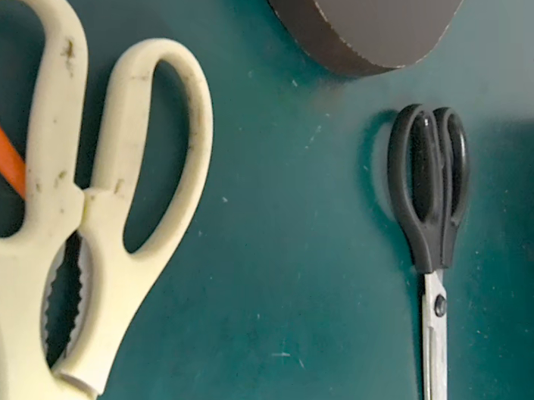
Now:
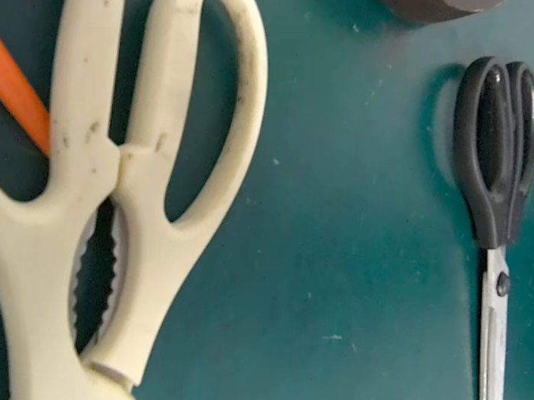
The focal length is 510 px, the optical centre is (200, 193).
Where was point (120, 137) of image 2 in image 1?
[85, 182]
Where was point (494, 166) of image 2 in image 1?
[426, 200]
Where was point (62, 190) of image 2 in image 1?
[35, 227]
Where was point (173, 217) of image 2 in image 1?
[131, 248]
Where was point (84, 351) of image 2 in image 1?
[54, 364]
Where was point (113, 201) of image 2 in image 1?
[79, 235]
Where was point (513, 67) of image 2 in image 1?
[440, 112]
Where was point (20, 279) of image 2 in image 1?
[0, 301]
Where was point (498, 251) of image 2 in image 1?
[434, 275]
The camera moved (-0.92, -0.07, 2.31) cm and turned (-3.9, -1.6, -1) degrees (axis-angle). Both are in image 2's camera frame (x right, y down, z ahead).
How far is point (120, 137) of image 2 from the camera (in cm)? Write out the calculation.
In image 1: (85, 182)
Lens distortion: small
With the camera's turn undone = (85, 182) rotated by (3.9, 1.6, 1) degrees = (100, 145)
Parallax in x = 100 − 120 = -20 px
Pixels from centre = 100 − 200 = -100 px
Depth = (focal length × move right − pixels from centre × move ahead) ÷ parallax = (510 × (-0.92) − (-100) × 2.31) ÷ (-20) = (-469.2 − (-231)) ÷ (-20) = -238.2 ÷ (-20) = 11.9 cm
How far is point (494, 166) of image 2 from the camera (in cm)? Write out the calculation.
In image 1: (426, 200)
Lens distortion: small
With the camera's turn undone = (426, 200) rotated by (3.9, 1.6, 1) degrees = (444, 169)
Parallax in x = 444 − 494 = -50 px
Pixels from centre = 444 − 200 = 244 px
Depth = (focal length × move right − pixels from centre × move ahead) ÷ parallax = (510 × (-0.92) − 244 × 2.31) ÷ (-50) = (-469.2 − 563.64) ÷ (-50) = -1032.84 ÷ (-50) = 20.7 cm
